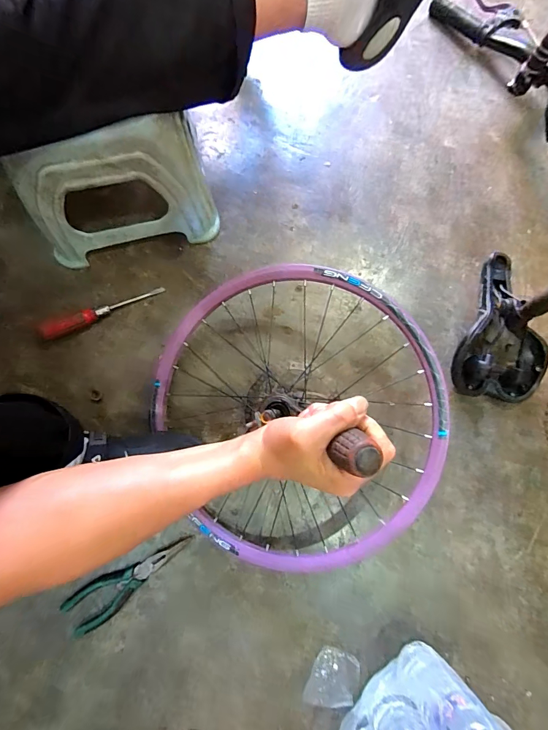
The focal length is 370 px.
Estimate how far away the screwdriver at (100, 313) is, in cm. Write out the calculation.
Opposite edges: (37, 329), (164, 291)
True size across the view ≈ 22.0 cm
Apparent size = √((164 - 37)² + (329 - 291)²) = 133 px
Distance from the camera = focal length · true size / apparent size = 370 · 22.0 / 133 = 61.2 cm
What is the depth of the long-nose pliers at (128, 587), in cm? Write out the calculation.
Opposite edges: (75, 636), (192, 537)
True size across the view ≈ 22.2 cm
Apparent size = √((192 - 75)² + (636 - 537)²) = 153 px
Distance from the camera = focal length · true size / apparent size = 370 · 22.2 / 153 = 53.7 cm
